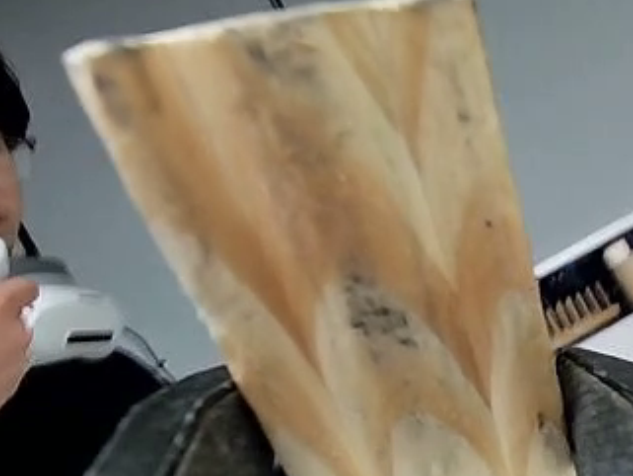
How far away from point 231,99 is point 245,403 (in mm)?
39

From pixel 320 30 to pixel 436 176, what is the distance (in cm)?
2.1

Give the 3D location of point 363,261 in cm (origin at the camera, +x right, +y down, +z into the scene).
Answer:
(0.6, 0.3, 7.6)

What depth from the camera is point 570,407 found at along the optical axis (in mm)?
79

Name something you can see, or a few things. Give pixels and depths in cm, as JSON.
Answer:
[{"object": "grained light-wood bar", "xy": [357, 251], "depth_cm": 7.6}]

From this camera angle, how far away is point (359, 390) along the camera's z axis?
0.08m

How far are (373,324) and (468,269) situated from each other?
0.047 feet

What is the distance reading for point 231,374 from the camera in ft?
0.27

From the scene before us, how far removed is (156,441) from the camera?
0.228ft

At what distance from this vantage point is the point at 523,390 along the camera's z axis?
0.08 m

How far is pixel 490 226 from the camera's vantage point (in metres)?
0.08

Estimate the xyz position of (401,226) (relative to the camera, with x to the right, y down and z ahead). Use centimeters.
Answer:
(1.1, -0.2, 7.6)

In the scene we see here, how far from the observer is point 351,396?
0.258ft

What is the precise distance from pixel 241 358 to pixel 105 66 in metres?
0.04

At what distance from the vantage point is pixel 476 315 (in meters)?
0.08
